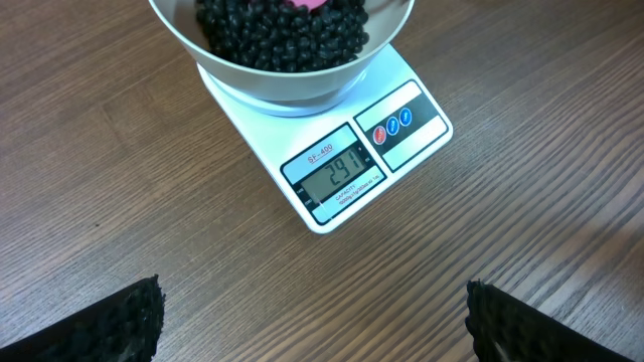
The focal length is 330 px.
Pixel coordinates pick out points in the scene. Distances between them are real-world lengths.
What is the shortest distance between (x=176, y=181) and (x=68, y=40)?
157 millimetres

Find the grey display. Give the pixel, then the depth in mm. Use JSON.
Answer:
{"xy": [337, 173], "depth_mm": 252}

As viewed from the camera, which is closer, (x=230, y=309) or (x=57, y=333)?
(x=57, y=333)

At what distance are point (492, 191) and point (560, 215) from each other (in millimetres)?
68

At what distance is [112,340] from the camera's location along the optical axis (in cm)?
7.4

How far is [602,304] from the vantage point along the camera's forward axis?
276 mm

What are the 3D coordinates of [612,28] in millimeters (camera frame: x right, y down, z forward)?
(315, -168, 353)

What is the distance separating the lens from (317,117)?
257 millimetres

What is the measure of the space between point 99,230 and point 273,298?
13.8cm

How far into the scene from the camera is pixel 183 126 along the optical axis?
267 mm

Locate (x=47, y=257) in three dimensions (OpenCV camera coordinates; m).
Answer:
(-0.198, 0.054, 0.231)

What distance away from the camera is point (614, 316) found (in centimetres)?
27.5

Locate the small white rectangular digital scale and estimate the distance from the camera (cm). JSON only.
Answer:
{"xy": [409, 120], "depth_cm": 27.1}

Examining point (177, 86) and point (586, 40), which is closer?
point (177, 86)

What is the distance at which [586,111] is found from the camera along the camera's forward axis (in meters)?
0.322

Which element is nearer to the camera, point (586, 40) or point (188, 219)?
point (188, 219)

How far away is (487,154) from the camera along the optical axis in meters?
0.296

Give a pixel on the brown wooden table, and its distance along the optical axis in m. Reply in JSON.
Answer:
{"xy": [523, 201], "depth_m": 0.289}

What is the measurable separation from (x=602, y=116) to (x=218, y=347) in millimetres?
409

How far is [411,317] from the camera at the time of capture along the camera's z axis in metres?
0.253
